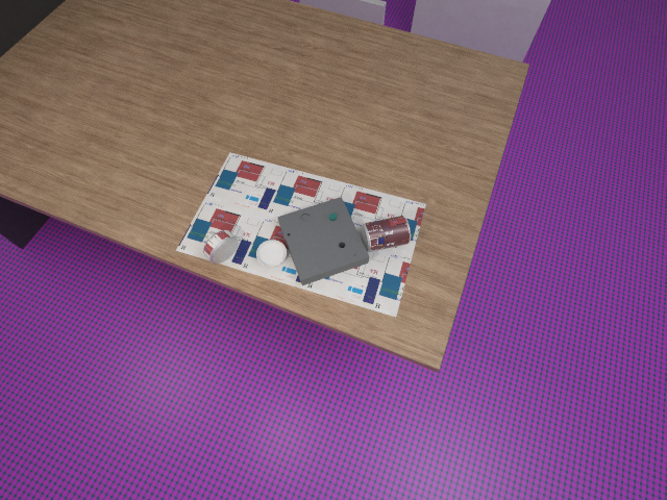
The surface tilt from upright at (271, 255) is 90°.
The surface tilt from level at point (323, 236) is 0°.
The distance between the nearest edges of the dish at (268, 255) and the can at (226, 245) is 49 millimeters.
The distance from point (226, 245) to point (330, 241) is 255 millimeters.
